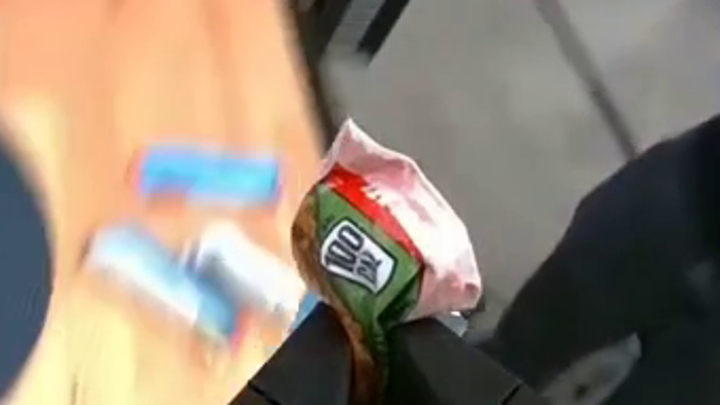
* **camera-to-pixel 225,380 distance:** 477 millimeters
* **pixel 678,77 compared to pixel 365,344, nearer:** pixel 365,344
* **camera-nearest of pixel 60,338 and pixel 424,232:** pixel 424,232
* **pixel 352,191 distance from lens:** 97 millimeters
